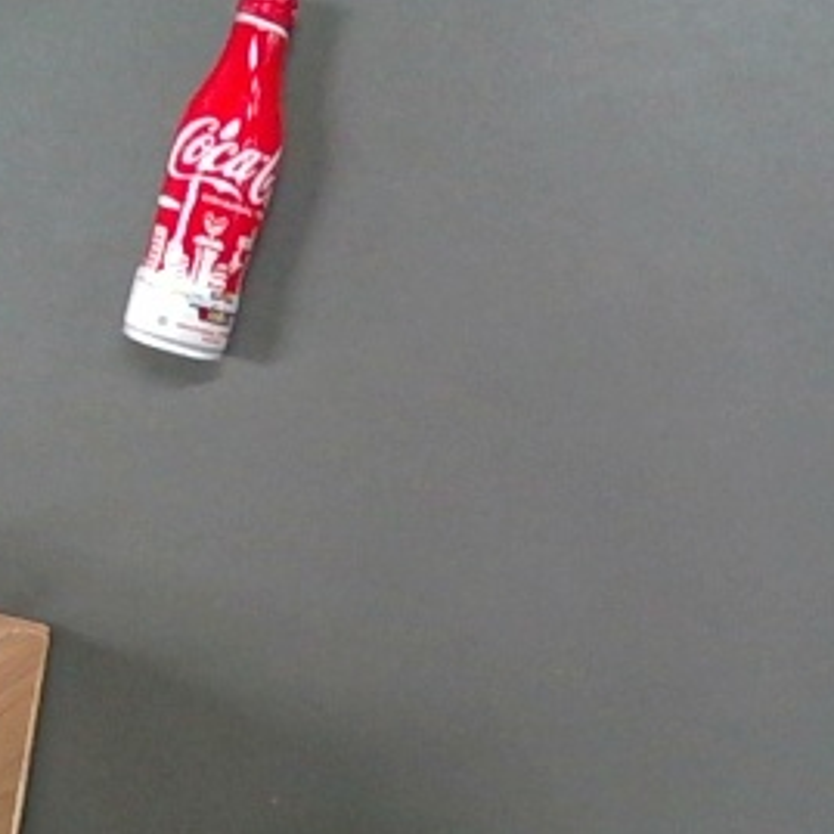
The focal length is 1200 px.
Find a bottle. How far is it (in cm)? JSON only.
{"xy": [221, 175], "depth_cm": 59.1}
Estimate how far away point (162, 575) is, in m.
0.67
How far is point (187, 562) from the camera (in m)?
0.67
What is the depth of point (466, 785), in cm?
68.7
